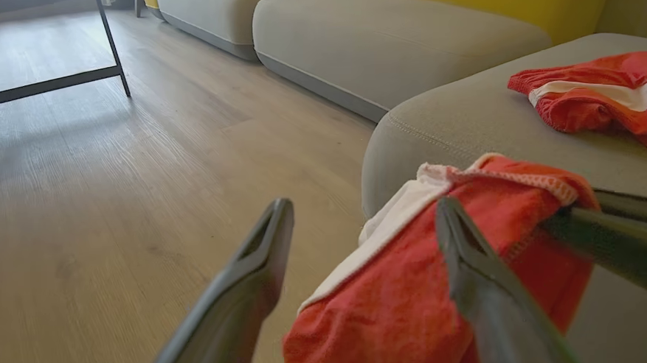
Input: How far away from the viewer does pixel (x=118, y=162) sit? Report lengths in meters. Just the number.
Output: 1.127
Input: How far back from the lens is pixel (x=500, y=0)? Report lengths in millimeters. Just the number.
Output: 1194
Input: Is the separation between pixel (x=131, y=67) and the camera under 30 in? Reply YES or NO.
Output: NO
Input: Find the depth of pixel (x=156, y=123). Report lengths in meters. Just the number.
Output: 1.312
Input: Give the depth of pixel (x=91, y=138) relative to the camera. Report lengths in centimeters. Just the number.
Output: 124.6
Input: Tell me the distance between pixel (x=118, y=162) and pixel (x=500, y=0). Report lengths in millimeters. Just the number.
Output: 1368
